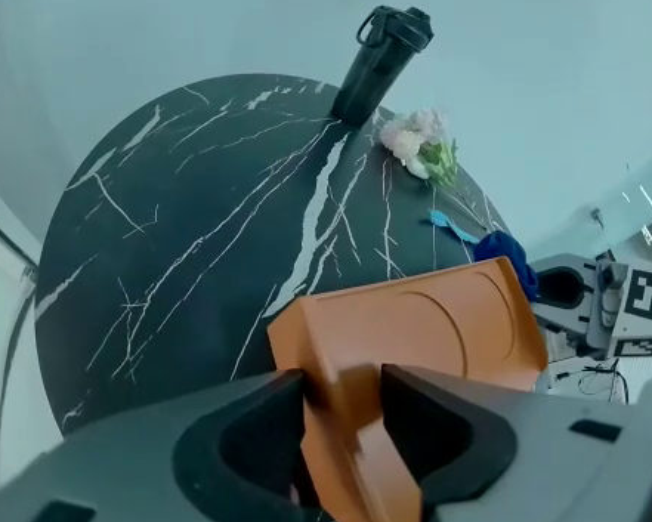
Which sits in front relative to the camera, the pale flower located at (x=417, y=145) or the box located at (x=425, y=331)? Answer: the box
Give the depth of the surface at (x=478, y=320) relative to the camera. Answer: around 15.7 centimetres
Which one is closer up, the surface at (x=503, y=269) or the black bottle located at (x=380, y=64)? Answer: the surface at (x=503, y=269)
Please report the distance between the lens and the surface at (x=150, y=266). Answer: around 14.4 centimetres
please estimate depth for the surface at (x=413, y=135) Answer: around 31.3 centimetres
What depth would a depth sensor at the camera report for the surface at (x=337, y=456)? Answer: around 8.9 centimetres
